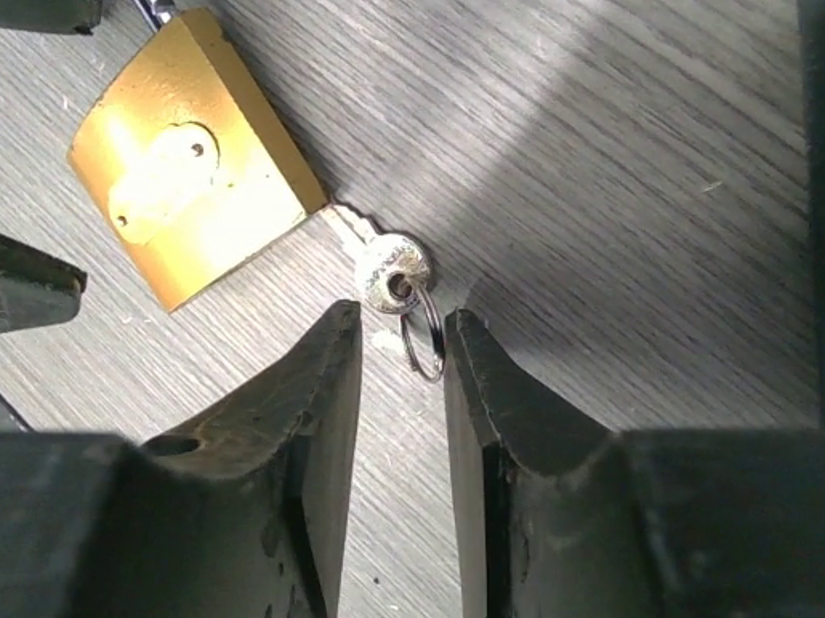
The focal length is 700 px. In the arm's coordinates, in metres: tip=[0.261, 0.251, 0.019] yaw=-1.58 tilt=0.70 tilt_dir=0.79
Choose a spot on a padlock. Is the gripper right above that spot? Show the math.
Padlock: at (197, 178)
Spot straight below the gripper: (416, 307)
Offset right in the picture ≈ -0.047 m
Offset up in the picture ≈ 0.027 m
Picture right, in the arm's axes = (cos(yaw), sin(yaw)) = (cos(-1.58), sin(-1.58)) = (-0.009, -1.000)
Picture up, in the arm's axes = (-sin(yaw), cos(yaw)) = (1.000, -0.009)
Move = offset right · picture right + offset up · picture up = -0.047 · (-0.009, -1.000) + 0.027 · (1.000, -0.009) = (0.027, 0.047) m
Goal = tip + move = (0.261, 0.251) + (0.027, 0.047) = (0.288, 0.298) m
Distance to move = √(0.027² + 0.047²) = 0.054 m
Lined up (within 0.02 m)? 0.054 ≥ 0.02, so no
